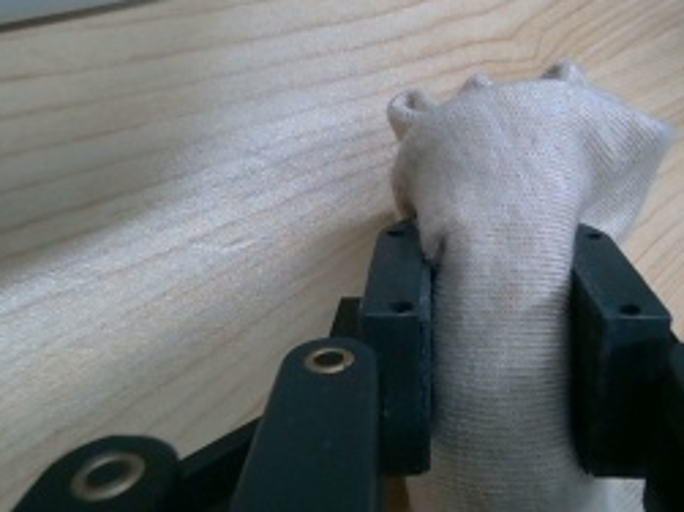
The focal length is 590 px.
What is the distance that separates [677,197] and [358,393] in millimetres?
152

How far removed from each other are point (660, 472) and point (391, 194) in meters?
0.081

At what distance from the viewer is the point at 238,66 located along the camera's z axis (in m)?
0.130

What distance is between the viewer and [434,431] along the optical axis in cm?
8.4

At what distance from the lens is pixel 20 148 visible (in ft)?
0.353

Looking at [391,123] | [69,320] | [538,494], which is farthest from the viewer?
[391,123]

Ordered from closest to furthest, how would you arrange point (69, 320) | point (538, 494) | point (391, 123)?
point (538, 494) < point (69, 320) < point (391, 123)

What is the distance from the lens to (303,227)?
0.121m

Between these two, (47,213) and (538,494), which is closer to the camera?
(538,494)

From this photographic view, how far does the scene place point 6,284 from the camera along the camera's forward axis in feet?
0.325

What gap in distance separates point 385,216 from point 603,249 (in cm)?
5.3

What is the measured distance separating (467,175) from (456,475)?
1.71 inches

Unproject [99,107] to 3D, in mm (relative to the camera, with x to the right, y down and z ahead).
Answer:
(-44, -27, 115)

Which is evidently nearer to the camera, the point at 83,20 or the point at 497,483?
the point at 497,483

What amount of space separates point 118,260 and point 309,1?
79 mm

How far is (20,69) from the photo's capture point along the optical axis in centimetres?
11.3

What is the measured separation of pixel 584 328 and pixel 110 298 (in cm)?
7.5

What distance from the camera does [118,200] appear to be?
110 millimetres

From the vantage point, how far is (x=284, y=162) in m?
0.125

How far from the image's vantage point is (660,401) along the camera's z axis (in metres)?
0.067

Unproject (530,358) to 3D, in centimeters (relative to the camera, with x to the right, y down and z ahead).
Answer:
(2.6, 1.4, 8.0)

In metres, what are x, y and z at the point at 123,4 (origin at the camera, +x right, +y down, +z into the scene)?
(-0.043, -0.051, 0.125)

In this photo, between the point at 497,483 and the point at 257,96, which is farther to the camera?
the point at 257,96
